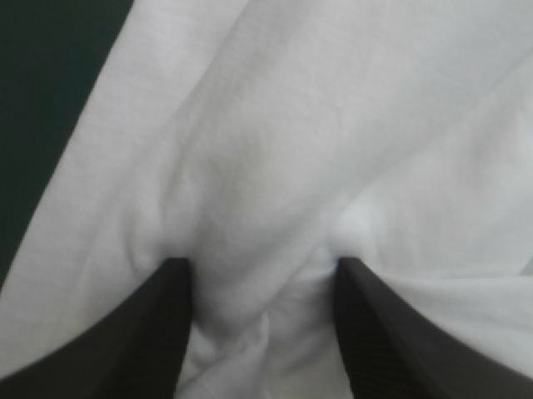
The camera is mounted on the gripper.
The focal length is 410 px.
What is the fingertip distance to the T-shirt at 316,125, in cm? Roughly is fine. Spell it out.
Five centimetres
